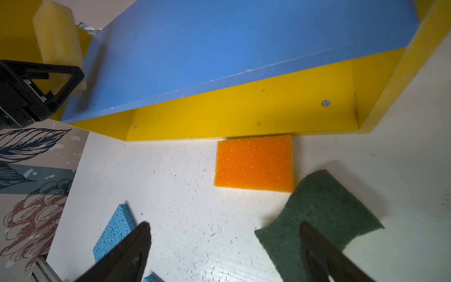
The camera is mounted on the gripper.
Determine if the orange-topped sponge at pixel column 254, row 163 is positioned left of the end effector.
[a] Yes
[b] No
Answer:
[b] No
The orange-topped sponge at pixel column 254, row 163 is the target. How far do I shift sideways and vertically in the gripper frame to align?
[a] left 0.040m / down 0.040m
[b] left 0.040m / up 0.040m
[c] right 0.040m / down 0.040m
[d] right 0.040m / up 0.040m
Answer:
[c] right 0.040m / down 0.040m
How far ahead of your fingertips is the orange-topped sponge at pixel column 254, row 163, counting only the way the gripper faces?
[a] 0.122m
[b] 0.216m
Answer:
[a] 0.122m
